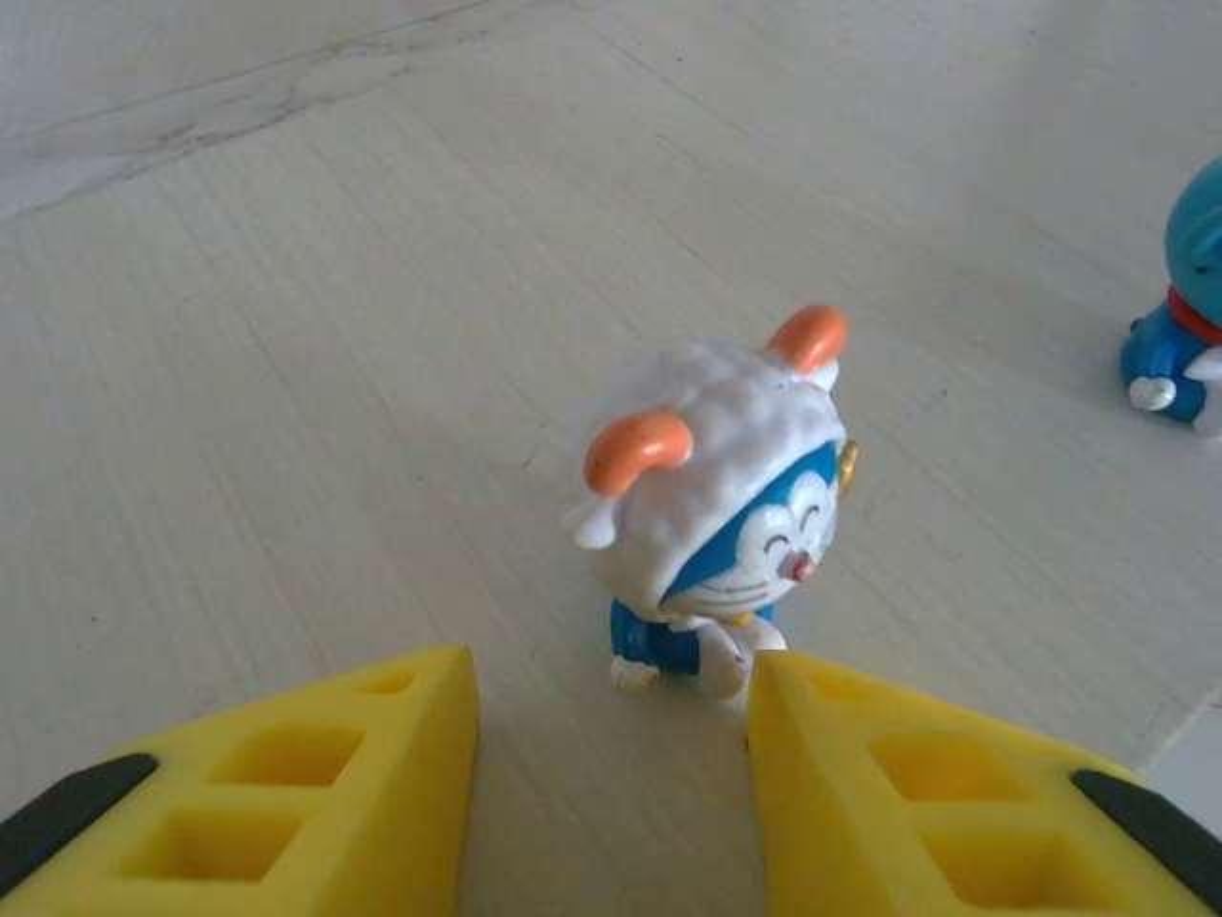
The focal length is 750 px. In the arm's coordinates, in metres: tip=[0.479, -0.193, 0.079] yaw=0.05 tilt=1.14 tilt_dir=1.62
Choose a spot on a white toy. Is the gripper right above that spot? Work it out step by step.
White toy: at (716, 507)
Spot straight below the gripper: (616, 688)
Error right in the image ≈ 0.010 m
Error up in the image ≈ 0.003 m
Image right, in the arm's axes = (cos(yaw), sin(yaw)) = (cos(0.05), sin(0.05)) = (0.999, 0.050)
Image up, in the arm's axes = (-sin(yaw), cos(yaw)) = (-0.050, 0.999)
Move = error right × image right + error up × image up = 0.010 × (0.999, 0.050) + 0.003 × (-0.050, 0.999) = (0.010, 0.003) m
New position = tip + move = (0.479, -0.193) + (0.010, 0.003) = (0.489, -0.190) m
Length of the move = √(0.010² + 0.003²) = 0.010 m
Lined up (within 0.02 m)? 0.010 < 0.02, so yes
